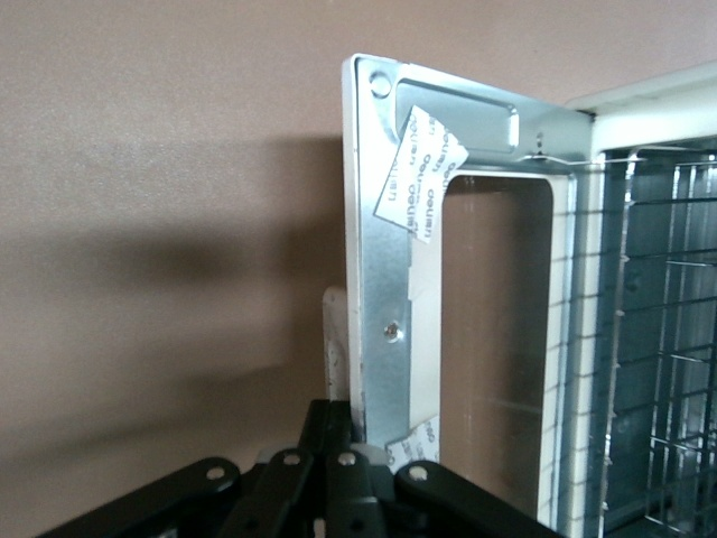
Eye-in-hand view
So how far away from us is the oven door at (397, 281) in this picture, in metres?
0.14 metres
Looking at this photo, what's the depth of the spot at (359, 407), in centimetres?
13 centimetres
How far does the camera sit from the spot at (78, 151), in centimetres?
18 centimetres
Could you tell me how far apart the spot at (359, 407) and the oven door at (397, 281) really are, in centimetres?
4 centimetres
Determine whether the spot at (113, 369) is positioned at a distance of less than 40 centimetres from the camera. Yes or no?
yes
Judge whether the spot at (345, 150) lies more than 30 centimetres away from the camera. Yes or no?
no
